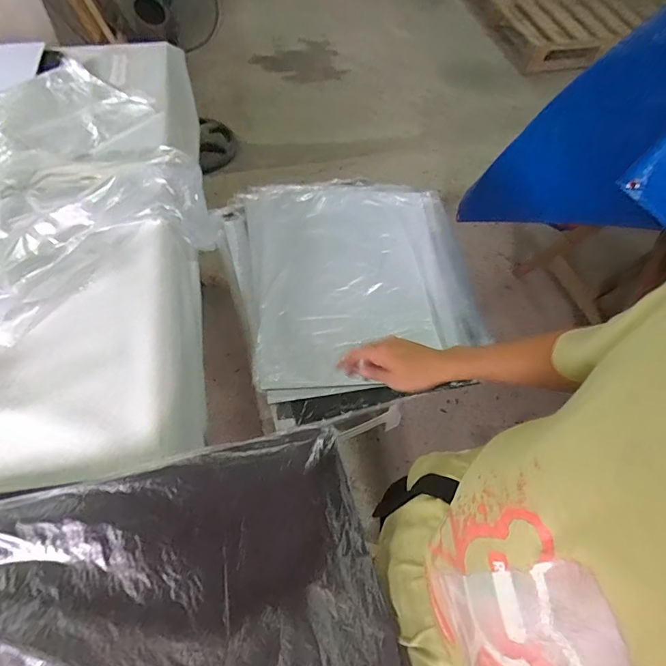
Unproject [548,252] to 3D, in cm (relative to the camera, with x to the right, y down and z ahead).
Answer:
(77.0, -28.7, 152.8)

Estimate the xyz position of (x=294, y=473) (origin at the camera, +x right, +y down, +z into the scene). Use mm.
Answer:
(-42, 154, 469)

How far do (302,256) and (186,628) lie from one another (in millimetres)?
679

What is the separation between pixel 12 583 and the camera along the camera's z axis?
399 millimetres

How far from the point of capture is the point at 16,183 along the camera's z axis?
65.2 centimetres

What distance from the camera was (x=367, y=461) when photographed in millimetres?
1269

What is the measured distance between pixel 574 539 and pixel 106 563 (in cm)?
40.5

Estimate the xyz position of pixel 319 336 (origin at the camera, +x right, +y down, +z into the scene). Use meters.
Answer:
(-0.026, 0.006, 0.808)

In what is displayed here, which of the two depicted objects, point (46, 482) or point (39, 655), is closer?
point (39, 655)

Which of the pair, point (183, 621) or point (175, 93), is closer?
point (183, 621)

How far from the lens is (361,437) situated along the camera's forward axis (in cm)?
128.3

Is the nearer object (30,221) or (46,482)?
(46,482)

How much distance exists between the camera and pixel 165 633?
1.229 feet

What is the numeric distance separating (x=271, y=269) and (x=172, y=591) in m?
0.603

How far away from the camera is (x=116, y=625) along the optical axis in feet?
1.240

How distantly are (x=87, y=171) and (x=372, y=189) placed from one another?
1.932 feet

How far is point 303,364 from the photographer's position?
2.568ft

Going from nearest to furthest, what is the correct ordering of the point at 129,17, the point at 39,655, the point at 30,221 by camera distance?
the point at 39,655 < the point at 30,221 < the point at 129,17

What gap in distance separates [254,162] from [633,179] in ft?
4.703

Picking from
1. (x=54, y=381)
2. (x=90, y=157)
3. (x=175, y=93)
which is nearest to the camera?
(x=54, y=381)

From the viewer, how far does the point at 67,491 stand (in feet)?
1.423

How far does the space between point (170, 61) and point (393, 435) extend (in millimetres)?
1108

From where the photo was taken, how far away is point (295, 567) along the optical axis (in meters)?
0.417
